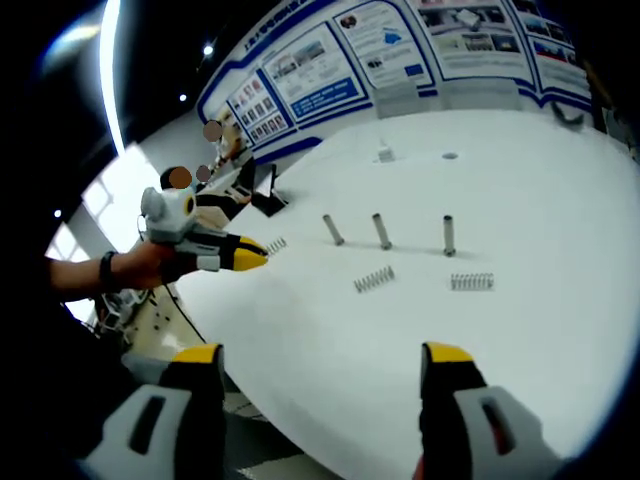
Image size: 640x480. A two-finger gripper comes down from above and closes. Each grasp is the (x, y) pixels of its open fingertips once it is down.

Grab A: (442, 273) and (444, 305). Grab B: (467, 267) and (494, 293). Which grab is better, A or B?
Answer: B

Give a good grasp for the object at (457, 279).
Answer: [[471, 301], [472, 266]]

